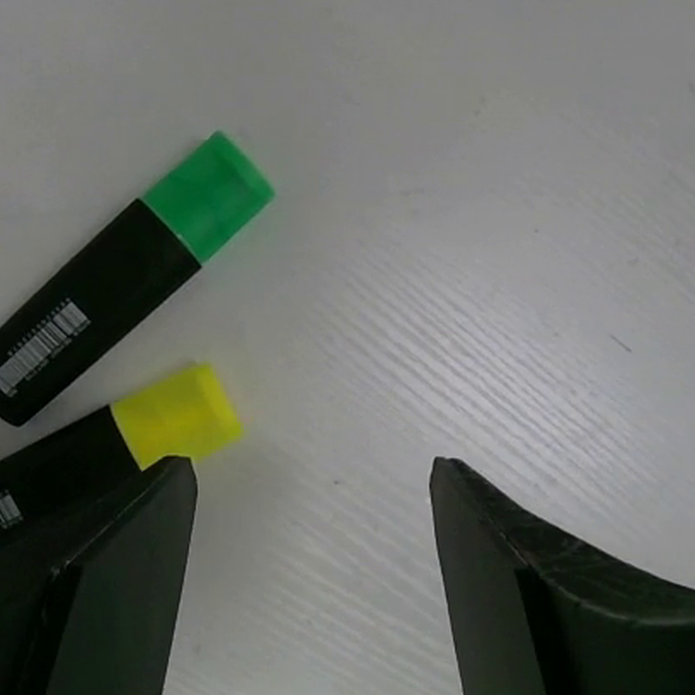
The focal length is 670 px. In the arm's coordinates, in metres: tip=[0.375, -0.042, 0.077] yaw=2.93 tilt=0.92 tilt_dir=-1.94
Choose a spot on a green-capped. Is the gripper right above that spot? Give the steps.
Green-capped: pixel (213, 193)
Where the gripper would land: (277, 451)
Gap right in the image ≈ -0.021 m
Gap up in the image ≈ 0.078 m
Image right, in the arm's axes = (cos(yaw), sin(yaw)) = (cos(2.93), sin(2.93)) = (-0.978, 0.210)
Image up, in the arm's axes = (-sin(yaw), cos(yaw)) = (-0.210, -0.978)
Move = gap right × image right + gap up × image up = -0.021 × (-0.978, 0.210) + 0.078 × (-0.210, -0.978) = (0.004, -0.081) m
New position = tip + move = (0.375, -0.042) + (0.004, -0.081) = (0.379, -0.123) m
Length of the move = √(0.004² + (-0.081)²) = 0.081 m
Lined up (within 0.02 m)? 0.081 ≥ 0.02, so no
